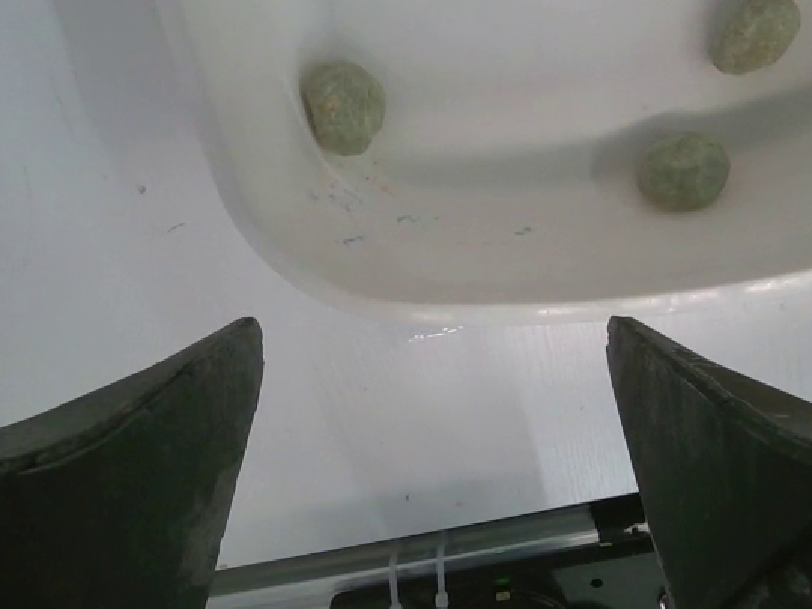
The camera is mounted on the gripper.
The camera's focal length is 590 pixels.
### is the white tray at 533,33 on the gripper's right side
yes

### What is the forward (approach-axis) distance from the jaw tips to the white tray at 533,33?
Approximately 139 millimetres.

